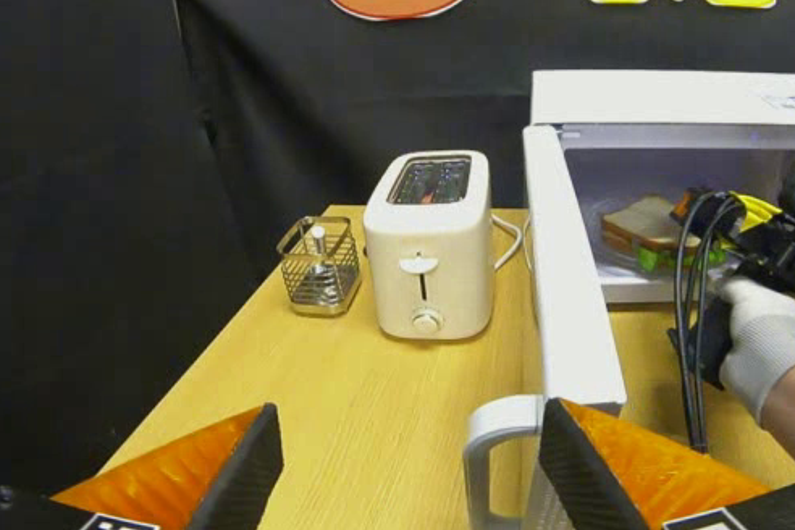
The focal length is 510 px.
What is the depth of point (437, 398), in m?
0.438
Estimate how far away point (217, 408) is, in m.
0.431
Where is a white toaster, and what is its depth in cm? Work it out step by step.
Location: (429, 206)
Opposite edges: (365, 248), (489, 242)
Size in the image = sqrt((489 - 365)**2 + (248 - 242)**2) = 124 px
True size ~ 11.6 cm
Distance from the camera = focal length * true size / size in the image = 510 * 11.6 / 124 = 47.7 cm
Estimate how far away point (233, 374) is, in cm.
47.9
